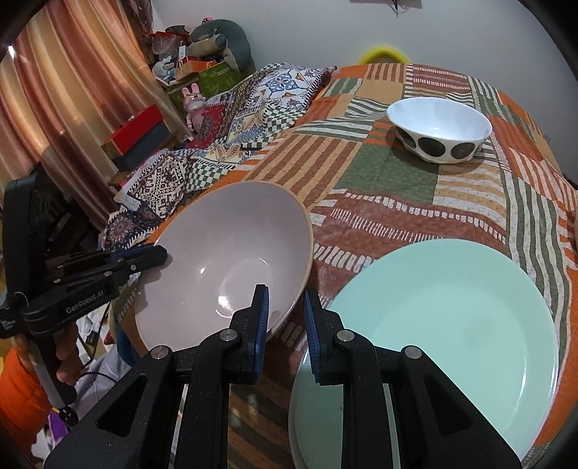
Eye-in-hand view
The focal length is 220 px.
From the lens, pixel column 282, row 276 is about 16.4 cm away.
Comparing pixel column 126, row 86 and pixel column 404, row 397, the more distant object is pixel column 126, row 86.
From the viewpoint of this photo, pixel column 181, row 140 is 89.5 cm away.
